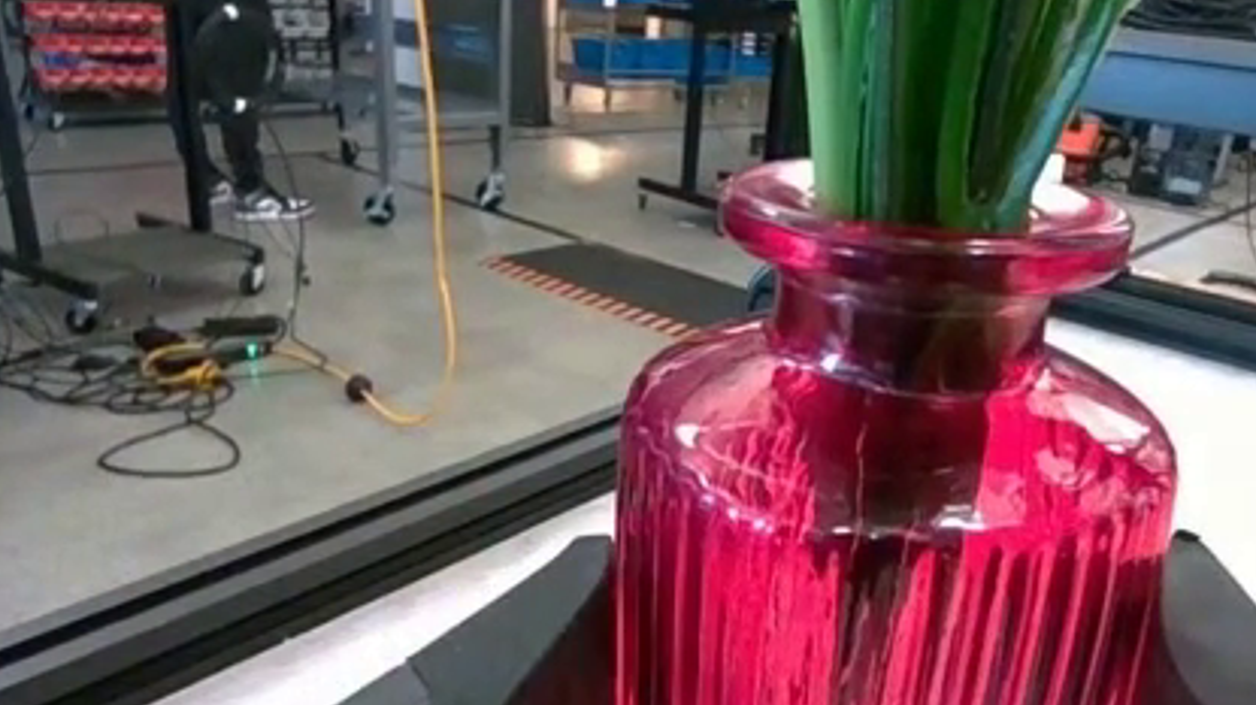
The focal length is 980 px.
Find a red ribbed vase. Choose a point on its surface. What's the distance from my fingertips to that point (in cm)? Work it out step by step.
Where the fingertips would meet: at (823, 583), depth ≈ 11.0 cm
Red ribbed vase: at (894, 494), depth ≈ 8.4 cm
Forward = object depth - fingertip depth = 8.4 - 11.0 = -2.6 cm
Right of the fingertips ≈ 0.4 cm
Down from the fingertips ≈ -1.2 cm
Straight-line distance = sqrt(forward^2 + right^2 + down^2) = sqrt((-2.6)^2 + 0.4^2 + (-1.2)^2) = 2.9 cm
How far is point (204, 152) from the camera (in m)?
2.998
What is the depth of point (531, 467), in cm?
29.0
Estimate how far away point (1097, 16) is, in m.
0.079
